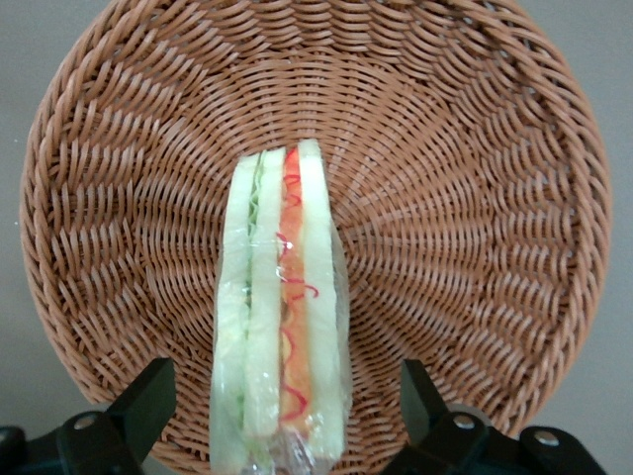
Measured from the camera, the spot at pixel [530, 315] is 207 millimeters away.
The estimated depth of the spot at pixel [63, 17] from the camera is 227 millimeters.
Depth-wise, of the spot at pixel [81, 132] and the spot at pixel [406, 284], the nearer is the spot at pixel [81, 132].
